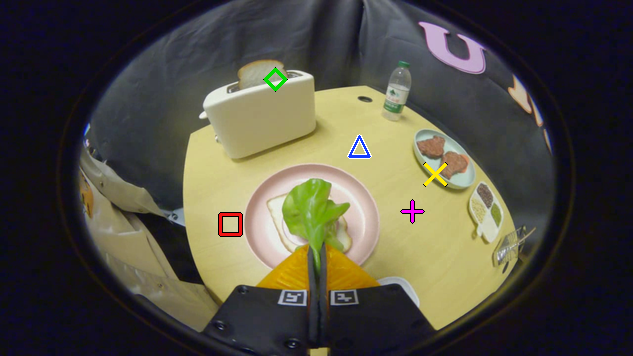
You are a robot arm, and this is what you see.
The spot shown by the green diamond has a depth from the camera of 9in.
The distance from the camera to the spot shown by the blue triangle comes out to 14in.
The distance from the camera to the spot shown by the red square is 10in.
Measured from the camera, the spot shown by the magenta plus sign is 11in away.
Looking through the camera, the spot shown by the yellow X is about 11in away.
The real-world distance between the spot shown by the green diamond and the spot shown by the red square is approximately 13in.
